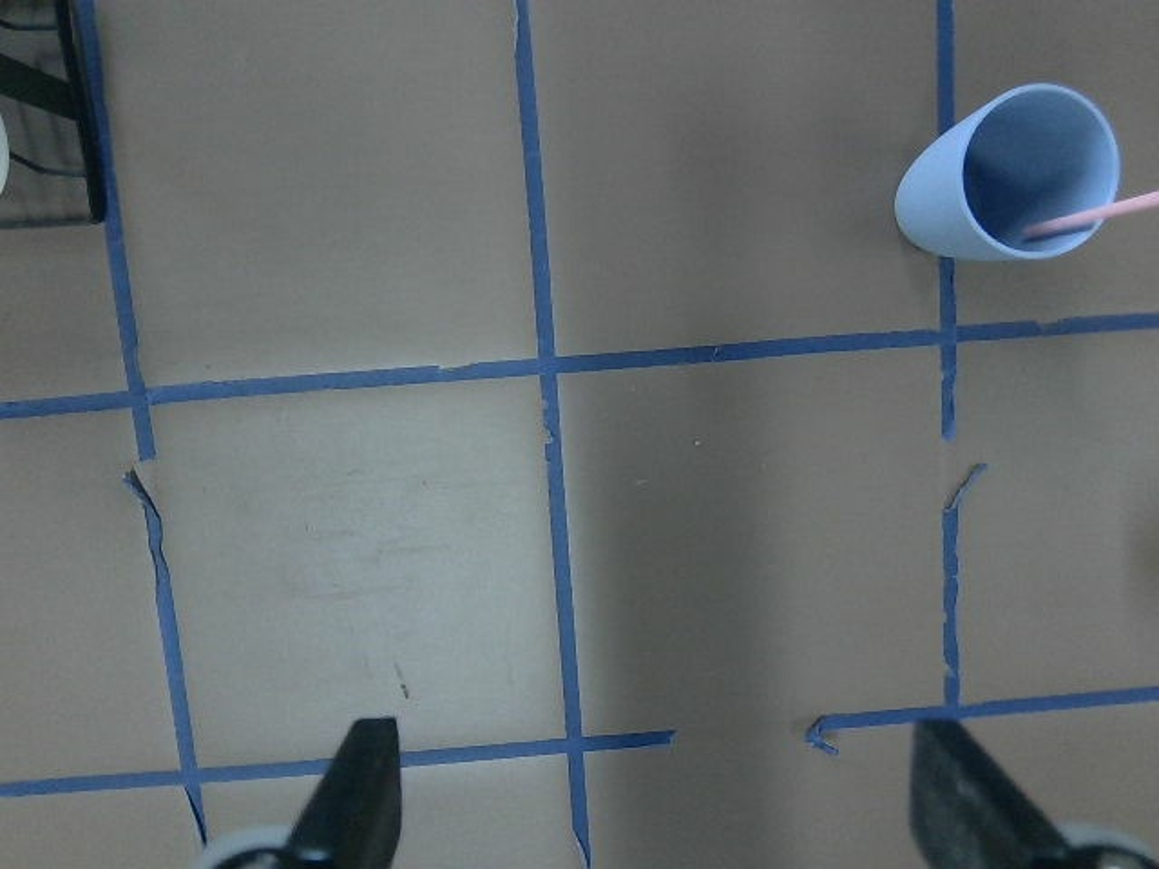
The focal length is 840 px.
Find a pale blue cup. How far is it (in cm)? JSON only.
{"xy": [1033, 158], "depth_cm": 44.3}
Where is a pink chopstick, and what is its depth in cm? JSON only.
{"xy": [1027, 234], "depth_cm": 43.6}
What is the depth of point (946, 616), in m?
0.527
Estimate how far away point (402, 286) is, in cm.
48.9
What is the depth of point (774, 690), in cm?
53.0
